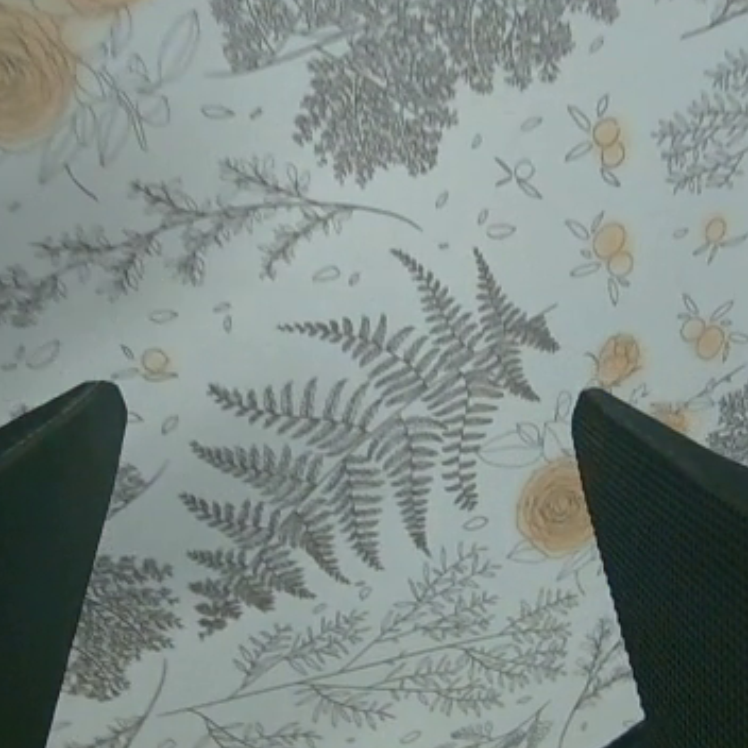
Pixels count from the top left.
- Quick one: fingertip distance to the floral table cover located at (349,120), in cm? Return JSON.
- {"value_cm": 13}
